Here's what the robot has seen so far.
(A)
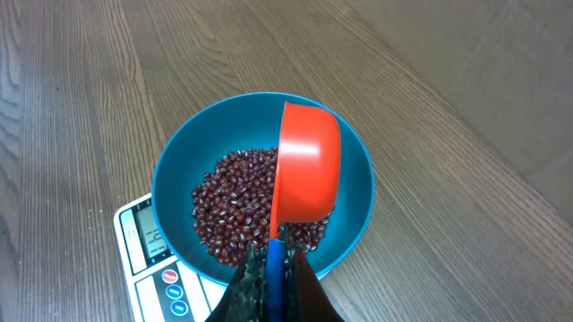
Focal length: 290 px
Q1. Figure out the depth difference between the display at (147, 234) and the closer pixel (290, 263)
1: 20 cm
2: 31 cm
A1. 1

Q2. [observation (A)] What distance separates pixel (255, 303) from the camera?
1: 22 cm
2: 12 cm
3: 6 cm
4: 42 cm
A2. 3

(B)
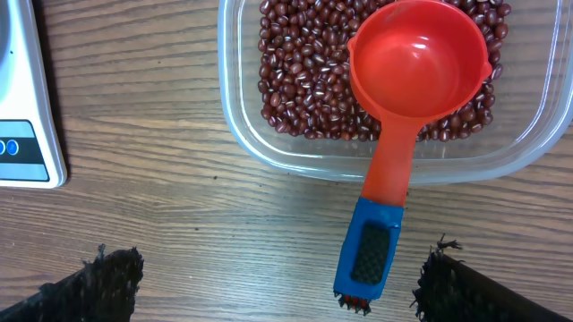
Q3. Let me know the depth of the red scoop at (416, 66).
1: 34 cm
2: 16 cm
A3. 2

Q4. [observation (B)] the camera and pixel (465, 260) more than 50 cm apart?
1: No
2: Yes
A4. 1

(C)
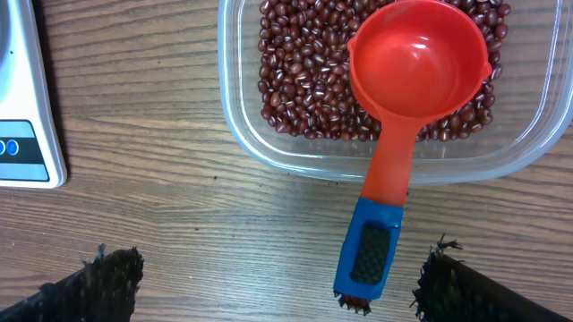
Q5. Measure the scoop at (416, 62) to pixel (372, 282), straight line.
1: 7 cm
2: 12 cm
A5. 2

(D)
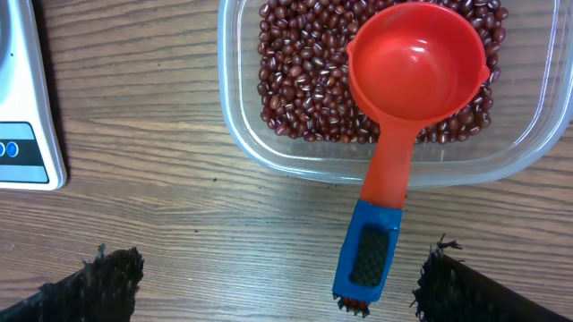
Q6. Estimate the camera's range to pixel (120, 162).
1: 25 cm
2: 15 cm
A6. 1

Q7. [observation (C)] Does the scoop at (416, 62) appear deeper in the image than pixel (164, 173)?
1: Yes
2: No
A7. 2

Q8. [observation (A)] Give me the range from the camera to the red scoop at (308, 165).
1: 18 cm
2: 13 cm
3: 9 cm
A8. 2

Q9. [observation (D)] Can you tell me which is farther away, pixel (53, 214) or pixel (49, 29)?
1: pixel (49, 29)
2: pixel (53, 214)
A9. 2

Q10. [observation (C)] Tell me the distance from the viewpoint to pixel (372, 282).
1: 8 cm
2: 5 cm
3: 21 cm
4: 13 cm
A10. 4

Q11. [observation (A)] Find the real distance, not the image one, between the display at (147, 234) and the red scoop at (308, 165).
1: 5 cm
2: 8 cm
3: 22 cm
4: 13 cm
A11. 3

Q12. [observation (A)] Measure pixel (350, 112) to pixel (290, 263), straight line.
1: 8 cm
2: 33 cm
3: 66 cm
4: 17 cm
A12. 2

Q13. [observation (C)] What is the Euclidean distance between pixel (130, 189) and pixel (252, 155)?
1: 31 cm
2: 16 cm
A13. 2

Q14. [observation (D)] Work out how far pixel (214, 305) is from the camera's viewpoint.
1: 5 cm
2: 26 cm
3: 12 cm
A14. 2

